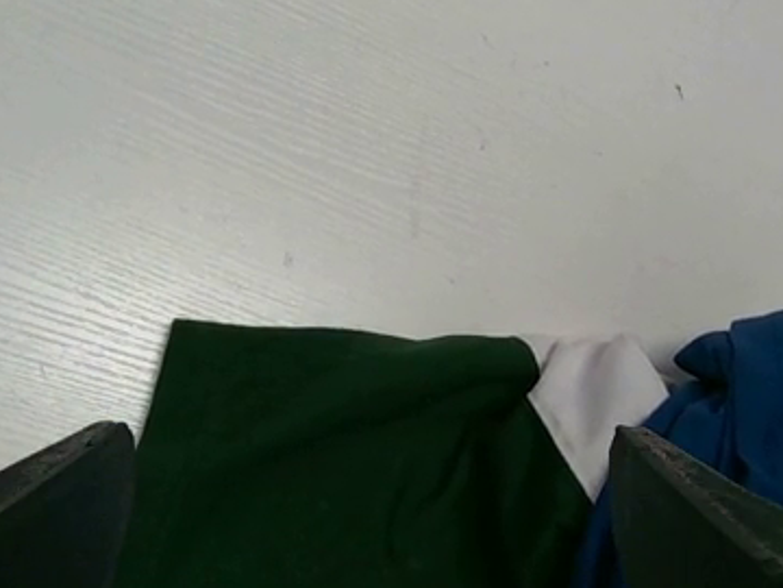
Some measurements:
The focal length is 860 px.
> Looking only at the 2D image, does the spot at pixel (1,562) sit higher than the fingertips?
No.
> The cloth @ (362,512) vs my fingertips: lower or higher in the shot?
Lower.
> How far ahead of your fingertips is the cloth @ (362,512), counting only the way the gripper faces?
Approx. 0.092 m.
